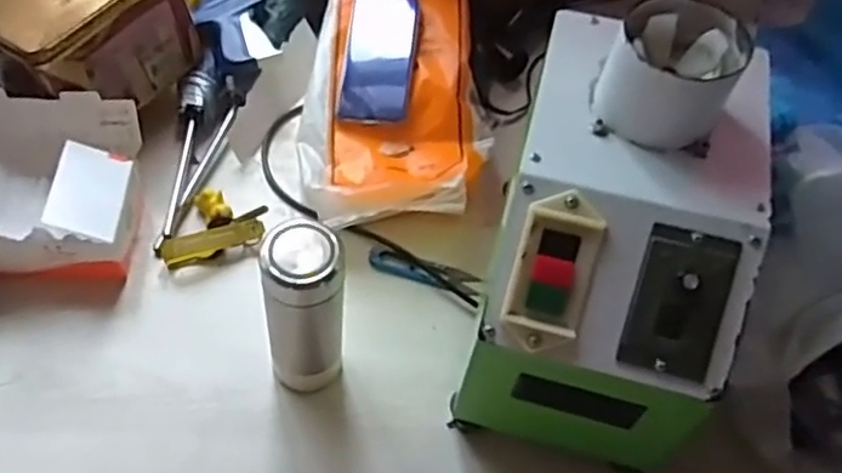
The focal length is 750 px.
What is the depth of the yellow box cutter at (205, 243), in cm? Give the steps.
Edges: (158, 257), (264, 228)
Real size across the view ≈ 11.4 cm
Size in the image = √((264 − 158)² + (257 − 228)²) = 110 px
Depth = focal length × real size ÷ size in the image = 750 × 11.4 ÷ 110 = 77.7 cm
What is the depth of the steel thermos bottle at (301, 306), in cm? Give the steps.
Edges: (301, 218), (301, 393)
Real size across the view ≈ 14.8 cm
Size in the image = 393 − 218 = 175 px
Depth = focal length × real size ÷ size in the image = 750 × 14.8 ÷ 175 = 63.4 cm
